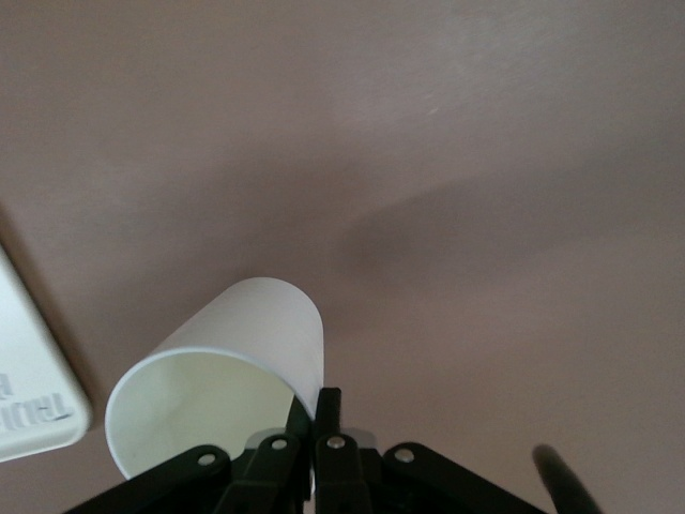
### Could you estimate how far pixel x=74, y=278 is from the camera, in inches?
12.1 inches

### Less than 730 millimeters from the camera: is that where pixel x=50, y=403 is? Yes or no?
yes

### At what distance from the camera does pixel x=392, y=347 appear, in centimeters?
31.5 centimeters

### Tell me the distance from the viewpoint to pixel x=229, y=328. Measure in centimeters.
15.1 centimeters

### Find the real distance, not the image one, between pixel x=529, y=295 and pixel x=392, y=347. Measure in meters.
0.107 meters

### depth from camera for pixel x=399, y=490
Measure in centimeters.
10.5 centimeters

